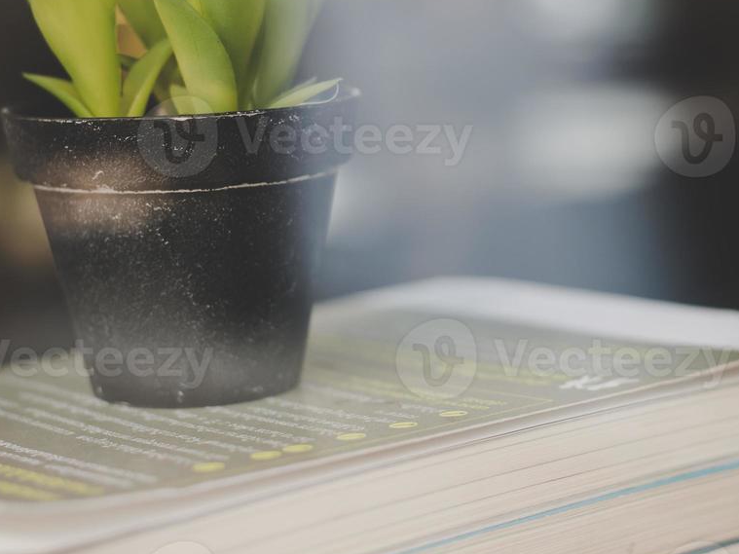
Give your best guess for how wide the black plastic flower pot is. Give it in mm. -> 64 millimeters
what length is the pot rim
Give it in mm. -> 77 millimeters
